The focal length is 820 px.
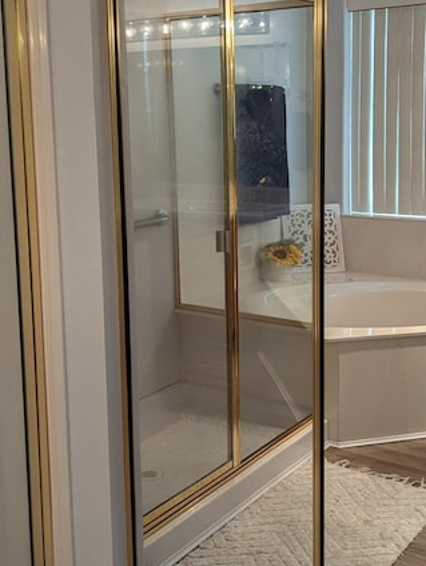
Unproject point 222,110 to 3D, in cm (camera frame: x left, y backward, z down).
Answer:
(-3, -249, -53)

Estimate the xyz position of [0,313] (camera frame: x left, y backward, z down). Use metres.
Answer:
(0.60, -2.32, 0.08)

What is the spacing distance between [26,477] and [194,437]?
0.56 m

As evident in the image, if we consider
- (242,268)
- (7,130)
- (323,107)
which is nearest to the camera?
(323,107)

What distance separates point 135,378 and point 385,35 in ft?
3.70

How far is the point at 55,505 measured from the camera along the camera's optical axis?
2.37 meters

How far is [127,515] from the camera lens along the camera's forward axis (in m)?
2.32

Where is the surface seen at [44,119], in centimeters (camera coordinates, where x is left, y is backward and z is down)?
(45, -214, -43)

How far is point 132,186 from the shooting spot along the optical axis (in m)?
2.33

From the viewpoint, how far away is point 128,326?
2.25m

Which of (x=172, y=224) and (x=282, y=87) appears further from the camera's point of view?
(x=172, y=224)

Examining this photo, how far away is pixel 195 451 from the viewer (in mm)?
2665

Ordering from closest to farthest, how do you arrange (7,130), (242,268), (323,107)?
(323,107), (7,130), (242,268)

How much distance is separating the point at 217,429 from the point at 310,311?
685 mm

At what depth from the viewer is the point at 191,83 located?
2515 mm

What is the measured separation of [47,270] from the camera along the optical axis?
2.25 metres

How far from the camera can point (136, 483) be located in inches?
92.0

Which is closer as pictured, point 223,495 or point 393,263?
point 393,263

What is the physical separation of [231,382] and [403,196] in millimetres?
945

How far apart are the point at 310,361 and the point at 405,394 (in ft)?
0.96

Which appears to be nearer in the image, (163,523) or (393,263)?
(393,263)

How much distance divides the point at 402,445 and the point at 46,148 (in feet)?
4.06

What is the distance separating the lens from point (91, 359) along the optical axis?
2.22 meters
